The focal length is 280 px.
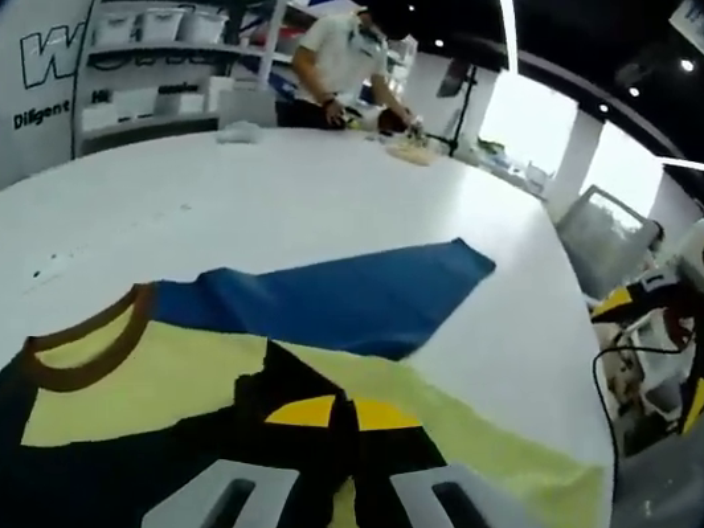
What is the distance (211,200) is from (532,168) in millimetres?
5500

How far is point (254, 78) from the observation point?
235.7 cm

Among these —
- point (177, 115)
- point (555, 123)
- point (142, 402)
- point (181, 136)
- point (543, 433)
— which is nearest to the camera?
point (142, 402)

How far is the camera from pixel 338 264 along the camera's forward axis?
299 mm

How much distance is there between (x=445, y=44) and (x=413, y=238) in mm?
5926

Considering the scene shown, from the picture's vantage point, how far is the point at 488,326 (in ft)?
0.884

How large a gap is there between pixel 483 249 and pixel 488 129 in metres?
5.237

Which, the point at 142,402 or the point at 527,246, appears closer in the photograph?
the point at 142,402

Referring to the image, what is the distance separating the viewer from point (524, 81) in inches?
147.67

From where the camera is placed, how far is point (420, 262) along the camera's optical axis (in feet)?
1.136

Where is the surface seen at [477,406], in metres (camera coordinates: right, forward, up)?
(0.096, 0.180, -0.109)

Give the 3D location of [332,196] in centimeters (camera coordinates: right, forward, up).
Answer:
(-3.3, 47.7, 11.7)

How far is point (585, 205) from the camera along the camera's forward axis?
0.879m

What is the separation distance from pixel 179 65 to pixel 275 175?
7.795 feet

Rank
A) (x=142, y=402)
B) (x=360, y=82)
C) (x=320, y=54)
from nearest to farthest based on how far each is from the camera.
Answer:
1. (x=142, y=402)
2. (x=320, y=54)
3. (x=360, y=82)

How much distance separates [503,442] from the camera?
0.152 metres

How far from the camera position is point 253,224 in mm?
333

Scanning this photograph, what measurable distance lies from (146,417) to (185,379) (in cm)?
3.9

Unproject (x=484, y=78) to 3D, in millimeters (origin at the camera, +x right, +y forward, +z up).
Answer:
(2556, 4103, 3588)

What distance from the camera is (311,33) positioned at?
1.025 meters

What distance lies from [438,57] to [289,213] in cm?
592.3

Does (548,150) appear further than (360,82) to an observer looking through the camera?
Yes
